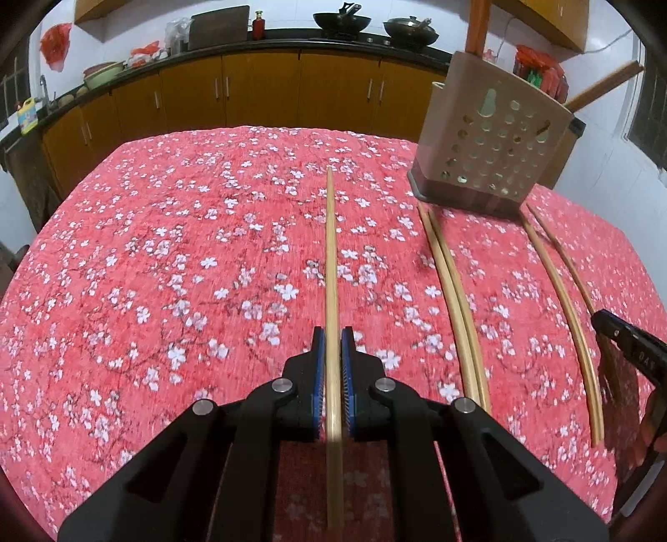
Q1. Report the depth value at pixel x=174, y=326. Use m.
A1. The camera is 0.124 meters from pixel x=174, y=326.

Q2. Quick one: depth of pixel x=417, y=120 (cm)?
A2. It's about 114.7 centimeters away.

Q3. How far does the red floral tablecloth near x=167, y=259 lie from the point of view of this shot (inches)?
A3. Maybe 6.0 inches.

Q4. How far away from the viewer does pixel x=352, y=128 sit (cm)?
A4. Close to 119.6 centimeters.

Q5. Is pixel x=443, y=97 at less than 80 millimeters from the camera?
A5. Nope.

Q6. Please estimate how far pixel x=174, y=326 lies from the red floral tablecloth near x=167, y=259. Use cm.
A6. That's roughly 5.5 centimeters.

